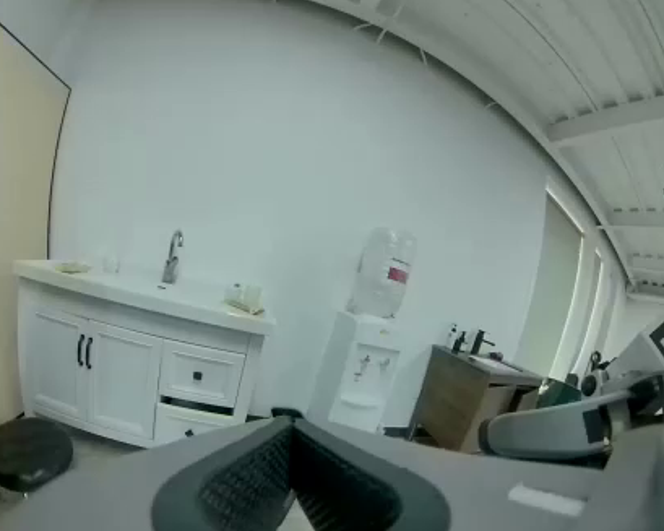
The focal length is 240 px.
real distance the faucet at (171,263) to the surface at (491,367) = 1.880 metres
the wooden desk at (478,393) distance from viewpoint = 1.220 metres
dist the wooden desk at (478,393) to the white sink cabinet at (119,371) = 1.748 metres
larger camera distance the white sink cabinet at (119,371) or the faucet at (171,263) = The faucet
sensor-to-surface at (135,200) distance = 0.991 metres
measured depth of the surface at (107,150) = 0.925 metres
